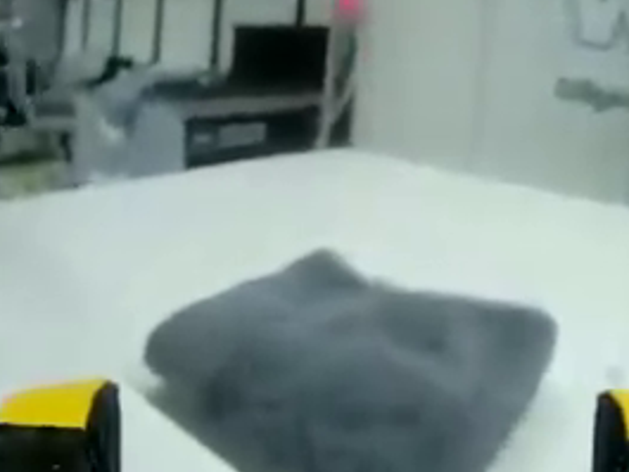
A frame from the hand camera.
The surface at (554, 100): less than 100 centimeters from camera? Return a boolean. false
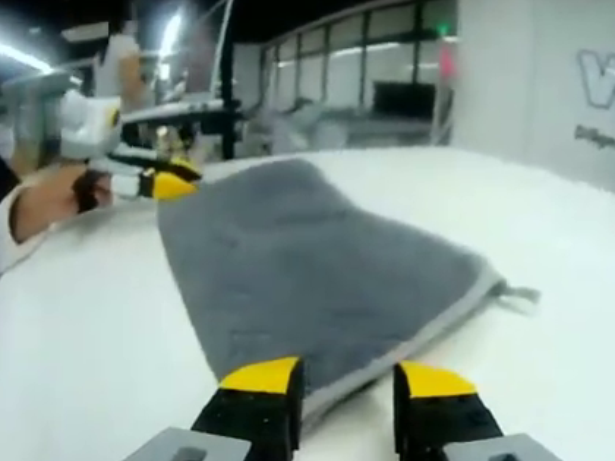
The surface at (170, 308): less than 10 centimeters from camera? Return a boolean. false
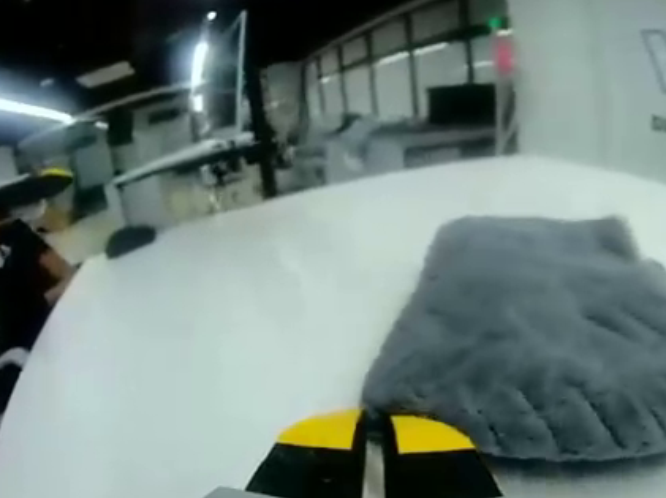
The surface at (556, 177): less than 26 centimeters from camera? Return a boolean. false
